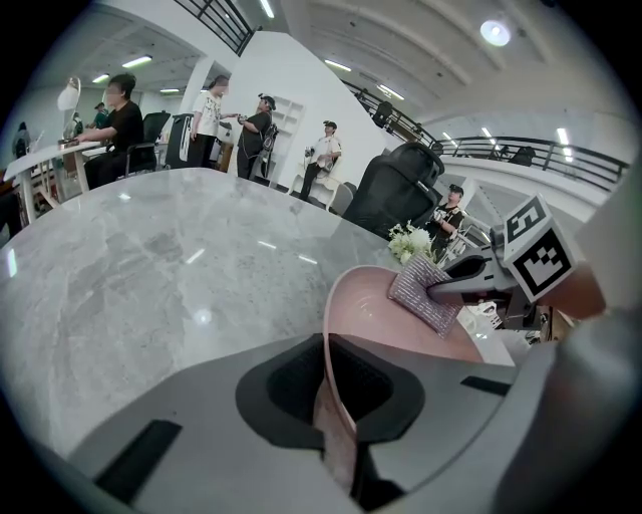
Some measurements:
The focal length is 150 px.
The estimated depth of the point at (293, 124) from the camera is two hundred fifty-five centimetres.
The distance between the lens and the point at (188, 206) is nineteen centimetres.
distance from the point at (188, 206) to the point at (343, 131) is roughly three hundred seventy-eight centimetres
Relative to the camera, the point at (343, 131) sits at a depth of two hundred seventy centimetres.
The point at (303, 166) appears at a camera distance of two hundred ninety-nine centimetres.
